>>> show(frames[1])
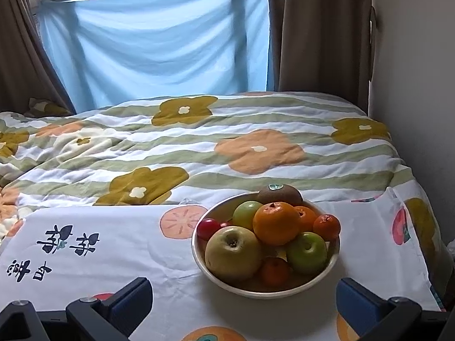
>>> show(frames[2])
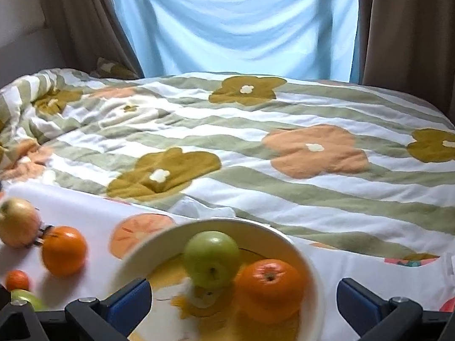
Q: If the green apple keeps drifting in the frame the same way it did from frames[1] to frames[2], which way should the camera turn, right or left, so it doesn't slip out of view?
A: Left.
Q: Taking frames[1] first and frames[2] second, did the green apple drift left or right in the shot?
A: Left.
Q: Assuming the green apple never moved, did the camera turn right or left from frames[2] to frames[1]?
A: Left.
